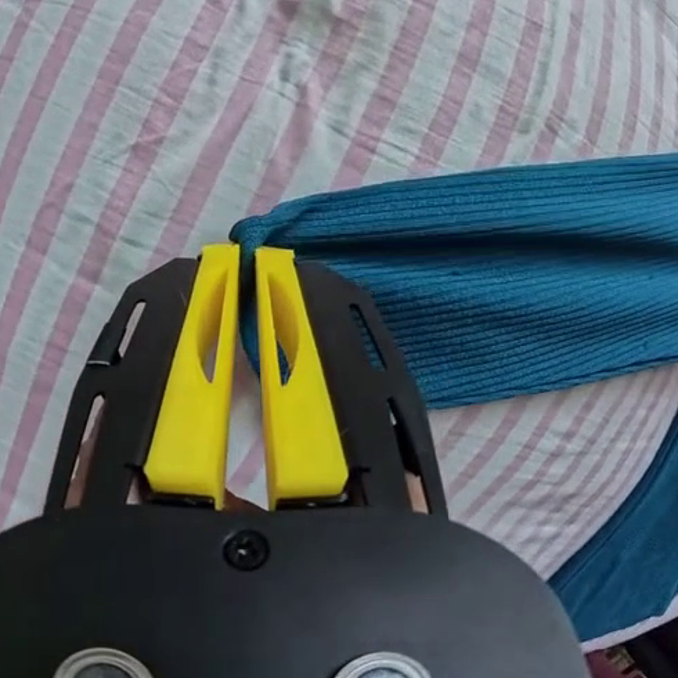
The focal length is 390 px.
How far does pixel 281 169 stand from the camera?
0.652ft

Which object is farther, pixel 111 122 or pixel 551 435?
pixel 551 435

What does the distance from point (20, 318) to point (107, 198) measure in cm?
10.2

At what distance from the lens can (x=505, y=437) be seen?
31.8cm

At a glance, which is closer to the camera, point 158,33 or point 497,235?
point 158,33

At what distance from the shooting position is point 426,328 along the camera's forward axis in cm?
25.2

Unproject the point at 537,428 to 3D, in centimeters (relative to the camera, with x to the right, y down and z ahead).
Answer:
(17.5, 8.3, 32.8)

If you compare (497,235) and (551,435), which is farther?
(551,435)

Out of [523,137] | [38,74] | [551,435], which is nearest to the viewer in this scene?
[38,74]

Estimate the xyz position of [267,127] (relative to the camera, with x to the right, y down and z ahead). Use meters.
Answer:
(-0.035, -0.113, 0.187)

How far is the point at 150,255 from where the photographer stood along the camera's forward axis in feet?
0.640

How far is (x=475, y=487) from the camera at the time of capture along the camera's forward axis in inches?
13.39

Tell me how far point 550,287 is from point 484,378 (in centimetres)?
7.6

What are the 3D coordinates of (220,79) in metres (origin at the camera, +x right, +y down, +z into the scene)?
(-0.058, -0.136, 0.168)

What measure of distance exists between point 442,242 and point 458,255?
1.5 cm

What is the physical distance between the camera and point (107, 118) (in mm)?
161

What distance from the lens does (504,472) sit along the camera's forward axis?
34.3 centimetres

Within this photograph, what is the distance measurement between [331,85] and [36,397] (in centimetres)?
28.0

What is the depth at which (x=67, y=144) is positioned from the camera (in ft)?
0.528

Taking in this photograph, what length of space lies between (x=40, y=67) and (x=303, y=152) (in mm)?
169

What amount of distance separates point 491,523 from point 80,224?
443 millimetres

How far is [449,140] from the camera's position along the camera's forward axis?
0.706ft

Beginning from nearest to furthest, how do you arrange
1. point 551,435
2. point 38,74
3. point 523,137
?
point 38,74 → point 523,137 → point 551,435
